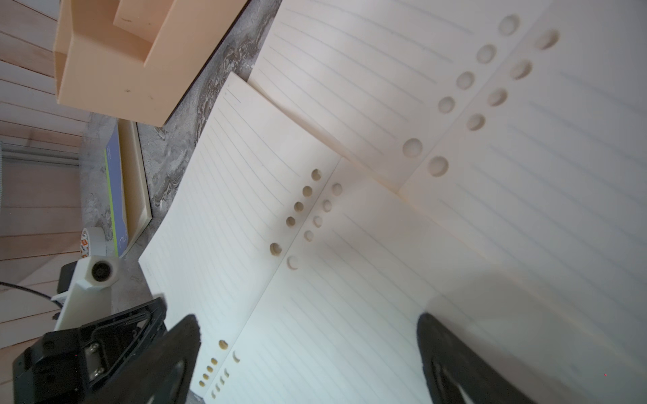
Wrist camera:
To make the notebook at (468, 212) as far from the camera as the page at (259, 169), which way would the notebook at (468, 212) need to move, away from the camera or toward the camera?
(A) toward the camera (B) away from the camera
B
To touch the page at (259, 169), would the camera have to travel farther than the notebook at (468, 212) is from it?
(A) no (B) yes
B
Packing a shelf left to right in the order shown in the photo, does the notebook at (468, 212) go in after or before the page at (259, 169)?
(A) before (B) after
B
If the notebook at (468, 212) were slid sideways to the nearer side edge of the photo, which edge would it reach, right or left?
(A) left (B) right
B
